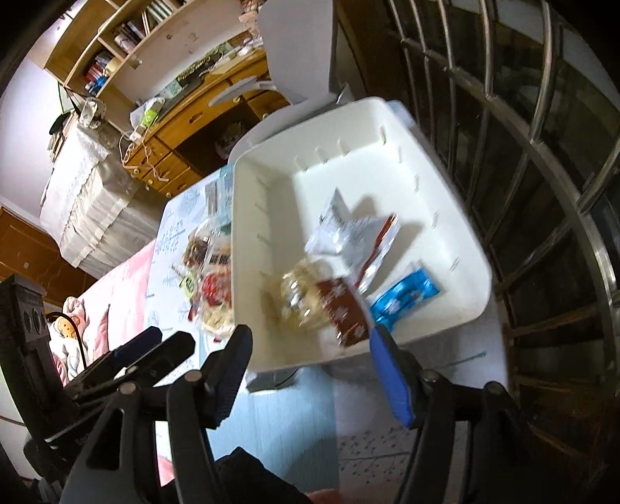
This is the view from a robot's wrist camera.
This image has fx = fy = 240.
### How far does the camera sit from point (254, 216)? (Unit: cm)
Depth: 34 centimetres.

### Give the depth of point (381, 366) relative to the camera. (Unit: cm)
I'd say 10 centimetres.

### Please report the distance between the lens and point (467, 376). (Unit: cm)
Roughly 20 centimetres from the viewpoint.

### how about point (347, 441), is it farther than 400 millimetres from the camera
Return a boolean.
False

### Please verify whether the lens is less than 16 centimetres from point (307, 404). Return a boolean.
False

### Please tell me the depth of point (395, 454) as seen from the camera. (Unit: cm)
Roughly 20 centimetres from the viewpoint.

